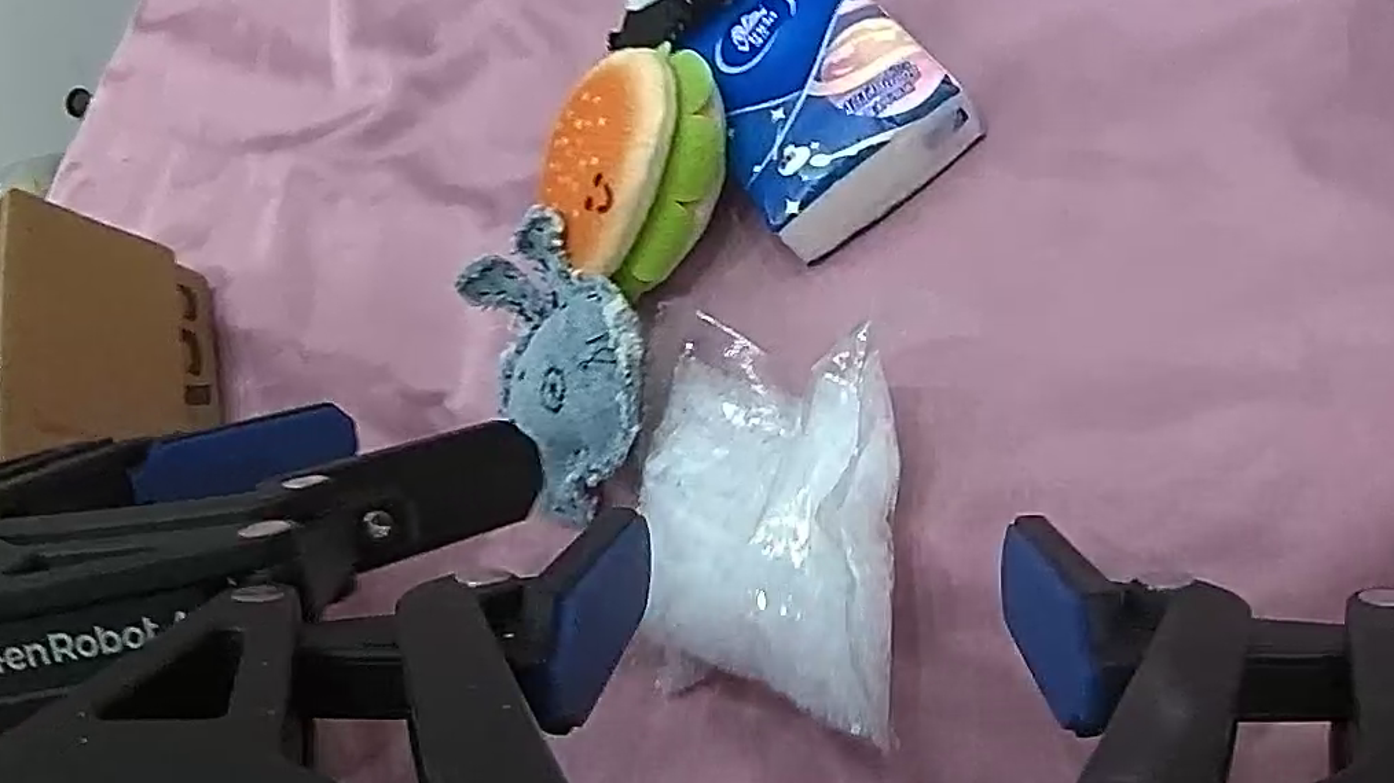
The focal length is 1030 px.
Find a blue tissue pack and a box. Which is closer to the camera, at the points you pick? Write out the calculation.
Blue tissue pack: pixel (844, 113), depth: about 22.5 cm
Box: pixel (57, 330), depth: about 25.3 cm
Comparison: 22.5 < 25.3
Answer: blue tissue pack
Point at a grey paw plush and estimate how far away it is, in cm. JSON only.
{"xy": [569, 386], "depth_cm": 21.9}
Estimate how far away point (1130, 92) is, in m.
0.222
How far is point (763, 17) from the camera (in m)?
0.248
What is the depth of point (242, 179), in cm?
35.2
